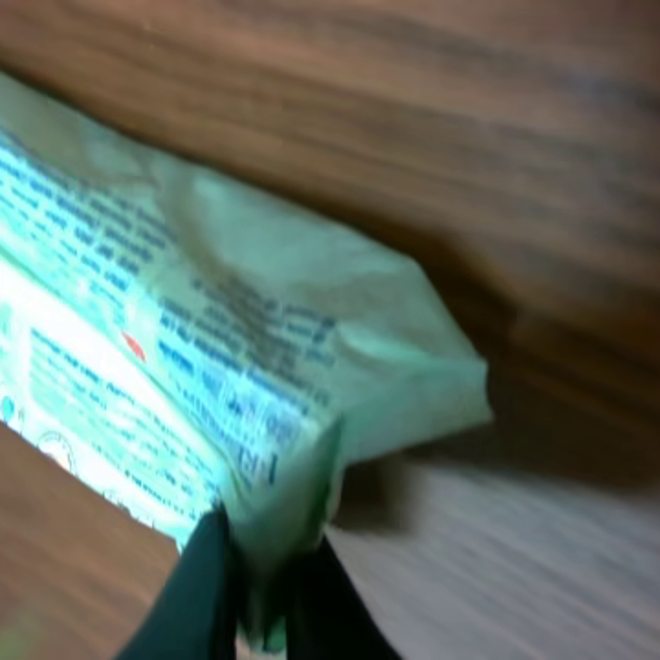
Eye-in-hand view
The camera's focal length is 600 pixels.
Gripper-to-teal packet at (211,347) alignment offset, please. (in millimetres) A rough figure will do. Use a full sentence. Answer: For the TCP to aim directly at the teal packet at (211,347), the required in-plane correction is 9 millimeters left and 34 millimeters up.
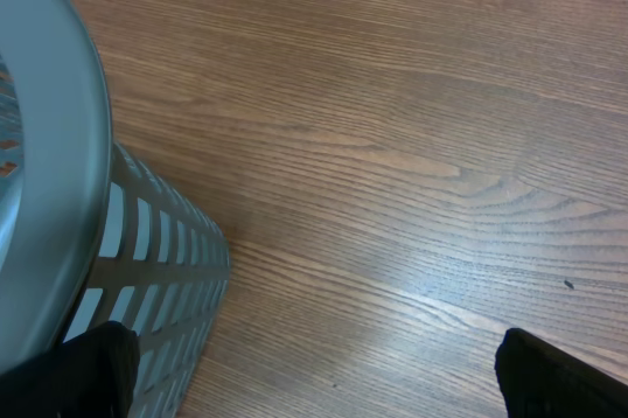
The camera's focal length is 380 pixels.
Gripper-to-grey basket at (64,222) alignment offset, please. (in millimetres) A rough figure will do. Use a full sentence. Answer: For the TCP to aim directly at the grey basket at (64,222), the required in-plane correction is 52 millimeters left and 35 millimeters up.
